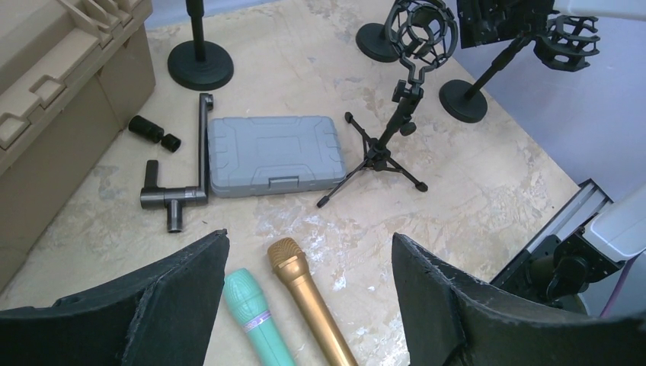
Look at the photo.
Prompt: How much length does the grey case have?
A: 7.5 inches
B: 15.9 inches
C: 23.2 inches
D: 11.0 inches
Response: A

Prompt: What's the range from the camera to the teal microphone?
A: 30.8 inches
B: 15.2 inches
C: 126.7 inches
D: 62.4 inches
Response: B

Prompt: Estimate depth: the stand seen at column 200, row 62.
A: 37.0 inches
B: 22.1 inches
Response: B

